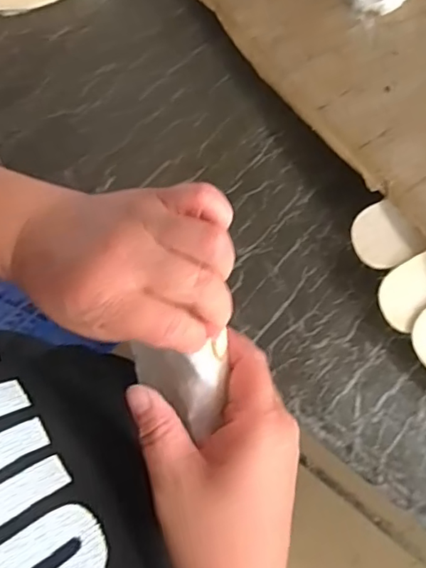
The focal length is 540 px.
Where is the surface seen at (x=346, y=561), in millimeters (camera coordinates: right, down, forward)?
(288, 553, 1178)

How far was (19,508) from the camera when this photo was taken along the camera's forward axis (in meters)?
0.268

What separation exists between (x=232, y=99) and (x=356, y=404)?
376 mm

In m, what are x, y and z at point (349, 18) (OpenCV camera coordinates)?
(0.158, -0.312, 0.566)

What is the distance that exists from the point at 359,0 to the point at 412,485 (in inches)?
20.12

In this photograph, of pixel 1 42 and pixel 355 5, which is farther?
pixel 1 42

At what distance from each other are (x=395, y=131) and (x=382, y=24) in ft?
0.494

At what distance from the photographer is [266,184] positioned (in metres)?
0.596

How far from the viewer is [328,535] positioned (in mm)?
1200

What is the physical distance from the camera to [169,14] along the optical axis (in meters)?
0.693

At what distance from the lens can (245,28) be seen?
0.609 meters

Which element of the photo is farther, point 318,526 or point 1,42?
point 318,526

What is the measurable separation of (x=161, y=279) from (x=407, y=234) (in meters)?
0.299

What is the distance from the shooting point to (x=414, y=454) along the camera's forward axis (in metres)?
0.484

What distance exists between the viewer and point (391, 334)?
20.46 inches

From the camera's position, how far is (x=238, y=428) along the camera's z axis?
29.4 centimetres

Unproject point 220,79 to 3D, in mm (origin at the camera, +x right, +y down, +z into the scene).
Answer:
(11, -256, 645)

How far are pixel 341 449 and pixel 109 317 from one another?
303 millimetres

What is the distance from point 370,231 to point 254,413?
0.870 feet

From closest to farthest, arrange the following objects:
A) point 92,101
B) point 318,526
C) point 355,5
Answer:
point 355,5, point 92,101, point 318,526

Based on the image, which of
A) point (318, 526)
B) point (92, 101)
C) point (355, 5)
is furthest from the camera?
point (318, 526)

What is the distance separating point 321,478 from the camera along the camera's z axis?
122.2 cm

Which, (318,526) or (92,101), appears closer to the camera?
(92,101)
